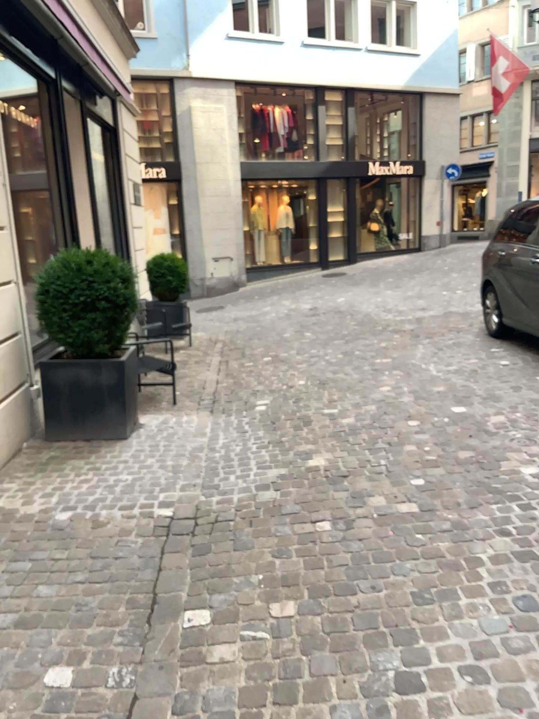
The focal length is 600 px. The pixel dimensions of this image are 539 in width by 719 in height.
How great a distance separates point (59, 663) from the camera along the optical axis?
81.5 inches

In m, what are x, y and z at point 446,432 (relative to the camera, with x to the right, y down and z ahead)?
(1.17, 0.53, 3.94)

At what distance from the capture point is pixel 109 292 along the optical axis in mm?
4312

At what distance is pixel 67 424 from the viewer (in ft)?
14.5

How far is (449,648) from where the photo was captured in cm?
198

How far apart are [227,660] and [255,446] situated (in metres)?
2.09

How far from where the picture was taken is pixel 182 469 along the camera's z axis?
12.4ft

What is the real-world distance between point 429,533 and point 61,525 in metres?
1.80

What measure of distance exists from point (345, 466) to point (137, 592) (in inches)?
60.3

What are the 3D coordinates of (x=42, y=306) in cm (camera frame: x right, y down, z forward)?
(-161, -32, 430)

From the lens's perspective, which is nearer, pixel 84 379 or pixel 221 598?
pixel 221 598

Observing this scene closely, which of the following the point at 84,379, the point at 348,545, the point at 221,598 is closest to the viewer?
the point at 221,598

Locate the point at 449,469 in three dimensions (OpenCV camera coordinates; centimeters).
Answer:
(101, 66, 337)

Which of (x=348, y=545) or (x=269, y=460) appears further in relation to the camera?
(x=269, y=460)

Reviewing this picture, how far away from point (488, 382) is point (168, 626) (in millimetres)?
3528

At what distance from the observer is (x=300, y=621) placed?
86.4 inches

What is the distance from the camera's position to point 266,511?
309 cm

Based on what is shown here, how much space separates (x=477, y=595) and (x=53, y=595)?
166cm

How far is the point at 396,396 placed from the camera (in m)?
4.86

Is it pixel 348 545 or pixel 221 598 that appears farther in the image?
pixel 348 545

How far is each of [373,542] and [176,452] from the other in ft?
5.93

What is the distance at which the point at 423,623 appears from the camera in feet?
6.93

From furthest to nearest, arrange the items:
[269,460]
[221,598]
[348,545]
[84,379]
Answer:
[84,379] → [269,460] → [348,545] → [221,598]
